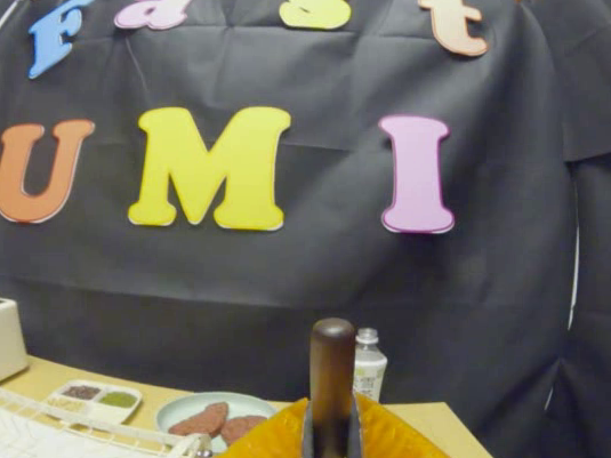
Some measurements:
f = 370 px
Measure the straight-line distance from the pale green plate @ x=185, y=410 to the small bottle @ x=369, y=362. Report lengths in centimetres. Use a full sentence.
The real-world distance between the pale green plate @ x=185, y=410 and the small bottle @ x=369, y=362 is approximately 33 cm.
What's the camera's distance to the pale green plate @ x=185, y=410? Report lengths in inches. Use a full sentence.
The depth of the pale green plate @ x=185, y=410 is 20 in.
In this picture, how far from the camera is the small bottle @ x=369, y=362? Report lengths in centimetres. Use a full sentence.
The distance between the lens and the small bottle @ x=369, y=362 is 42 cm.
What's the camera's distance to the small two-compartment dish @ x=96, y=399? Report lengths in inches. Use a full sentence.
Measured from the camera, the small two-compartment dish @ x=96, y=399 is 19 in away.
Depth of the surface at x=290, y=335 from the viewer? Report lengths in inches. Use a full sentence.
From where the picture was taken, the surface at x=290, y=335 is about 28 in away.
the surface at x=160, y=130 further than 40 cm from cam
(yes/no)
yes
